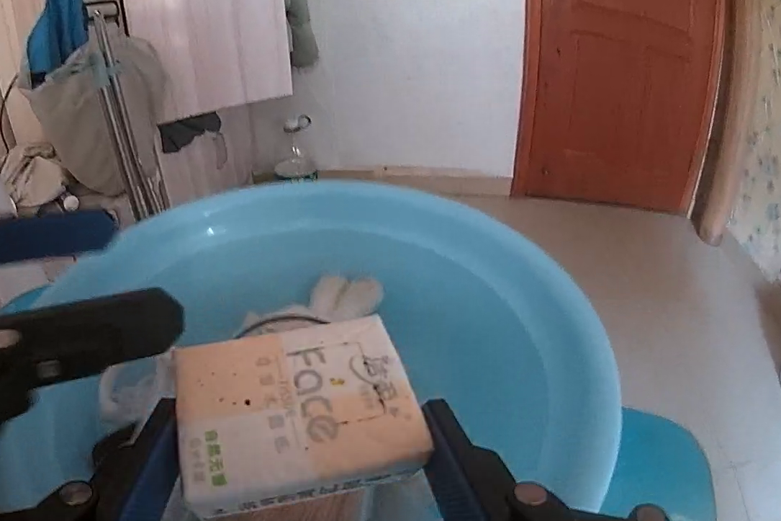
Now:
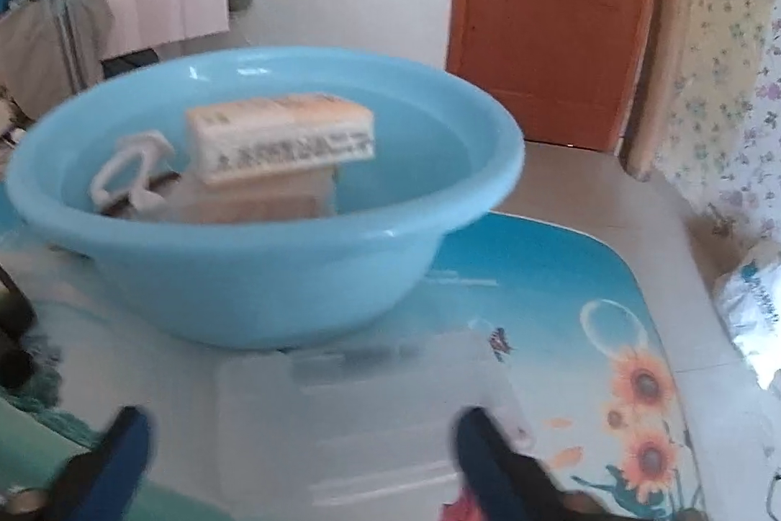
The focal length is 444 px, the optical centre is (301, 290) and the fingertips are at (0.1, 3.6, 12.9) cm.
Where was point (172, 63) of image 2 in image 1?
[192, 205]
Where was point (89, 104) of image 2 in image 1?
[104, 269]
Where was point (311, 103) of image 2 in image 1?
[342, 421]
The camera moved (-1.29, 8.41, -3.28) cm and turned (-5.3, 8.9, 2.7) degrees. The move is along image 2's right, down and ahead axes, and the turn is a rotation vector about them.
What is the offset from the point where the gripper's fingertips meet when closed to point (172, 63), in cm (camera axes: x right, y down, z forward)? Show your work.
Match in image 1: (192, 205)
Lens distortion: too large to triangulate
Depth by eye: about 24.9 cm
Right of the camera: about -8.3 cm
Down from the camera: about -14.6 cm
Offset = (right, down, depth) - fingertips = (-8.3, -14.6, 24.9) - (0.1, 3.6, 12.9) = (-8.4, -18.2, 12.0) cm
Between the fingers? no
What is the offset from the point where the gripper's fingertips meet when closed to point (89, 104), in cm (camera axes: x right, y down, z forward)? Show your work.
Match in image 1: (104, 269)
Lens distortion: too large to triangulate
Depth by eye: about 21.3 cm
Right of the camera: about -11.9 cm
Down from the camera: about -10.4 cm
Offset = (right, down, depth) - fingertips = (-11.9, -10.4, 21.3) - (0.1, 3.6, 12.9) = (-12.0, -14.0, 8.4) cm
Between the fingers? no
